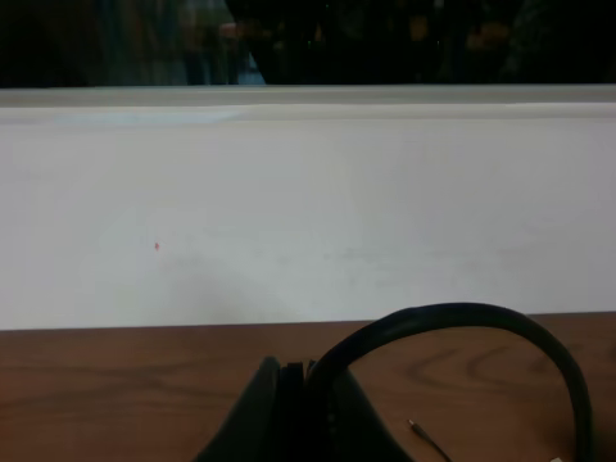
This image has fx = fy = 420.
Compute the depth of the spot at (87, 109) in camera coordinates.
48.5 cm
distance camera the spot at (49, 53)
48.7 cm
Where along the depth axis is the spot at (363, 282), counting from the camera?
65.7 cm
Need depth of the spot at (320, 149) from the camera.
52.2 cm
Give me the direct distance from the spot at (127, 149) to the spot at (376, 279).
40.0 cm
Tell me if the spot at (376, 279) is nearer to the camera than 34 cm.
no
